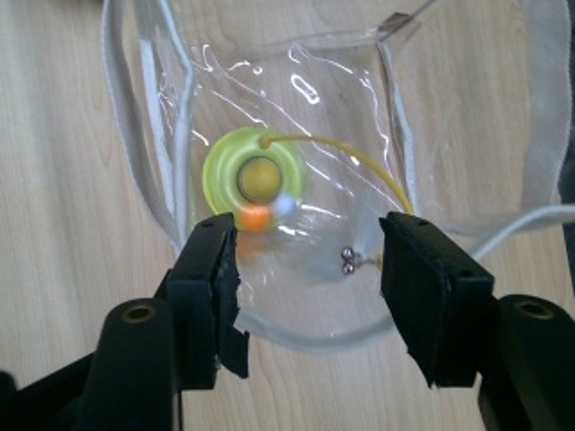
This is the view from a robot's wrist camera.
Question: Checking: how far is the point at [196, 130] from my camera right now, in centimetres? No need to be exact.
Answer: The depth is 35 centimetres.

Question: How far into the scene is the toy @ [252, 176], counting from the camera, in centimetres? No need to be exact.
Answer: Estimated at 31 centimetres.

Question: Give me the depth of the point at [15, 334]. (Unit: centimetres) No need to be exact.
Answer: The depth is 31 centimetres.

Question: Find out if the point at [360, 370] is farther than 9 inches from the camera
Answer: Yes

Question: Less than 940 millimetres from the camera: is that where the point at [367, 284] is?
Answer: Yes

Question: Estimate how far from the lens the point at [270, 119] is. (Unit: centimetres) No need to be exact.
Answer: 37 centimetres, roughly.

